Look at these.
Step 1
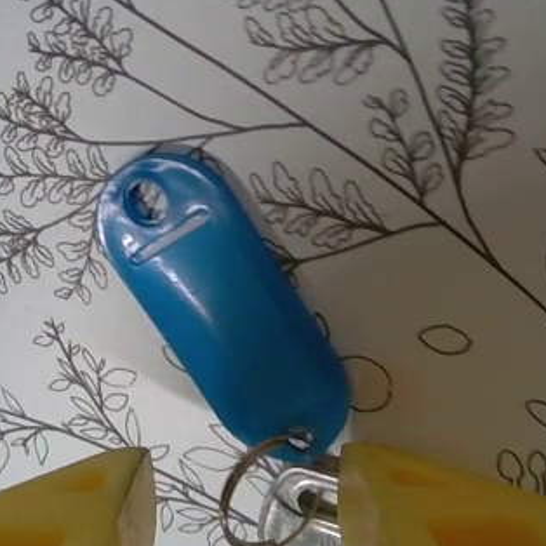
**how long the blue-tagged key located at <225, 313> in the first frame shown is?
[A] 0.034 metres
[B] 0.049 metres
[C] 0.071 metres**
B

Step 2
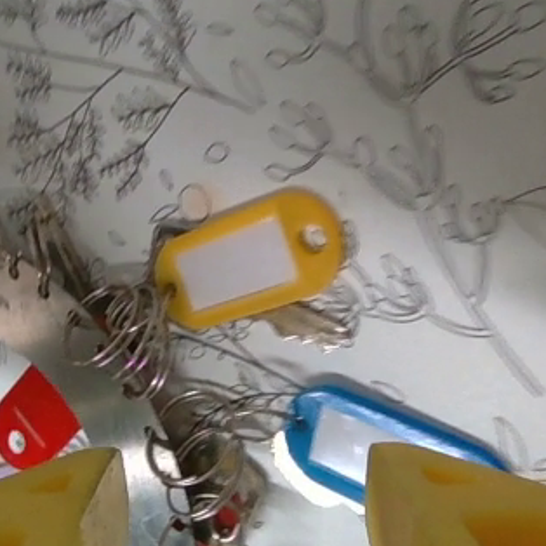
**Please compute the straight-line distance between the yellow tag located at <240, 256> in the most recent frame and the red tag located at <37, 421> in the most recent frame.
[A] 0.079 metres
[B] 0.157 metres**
A

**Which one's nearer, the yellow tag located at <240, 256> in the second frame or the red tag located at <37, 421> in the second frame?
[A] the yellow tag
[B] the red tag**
A

